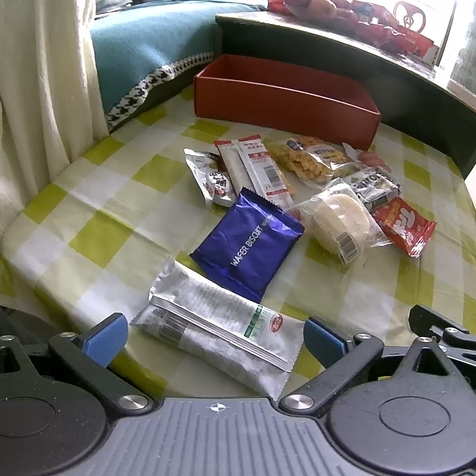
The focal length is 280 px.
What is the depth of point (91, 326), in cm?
23.2
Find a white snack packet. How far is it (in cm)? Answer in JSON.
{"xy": [254, 344], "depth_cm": 21.9}
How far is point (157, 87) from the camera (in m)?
0.383
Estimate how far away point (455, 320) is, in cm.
23.4
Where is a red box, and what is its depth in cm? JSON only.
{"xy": [288, 97], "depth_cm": 35.0}
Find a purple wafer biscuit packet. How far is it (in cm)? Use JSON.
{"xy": [246, 248], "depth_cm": 26.4}
